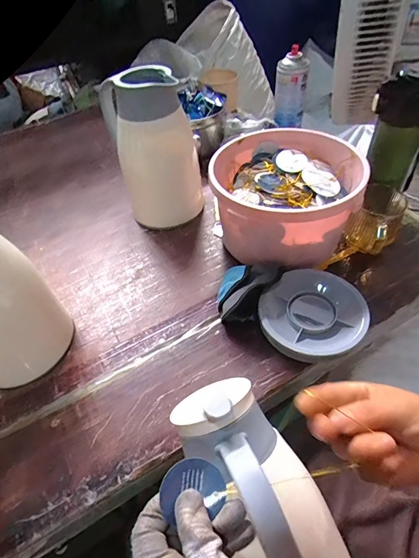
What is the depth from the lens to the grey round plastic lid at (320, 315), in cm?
46.4
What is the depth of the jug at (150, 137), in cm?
61.4
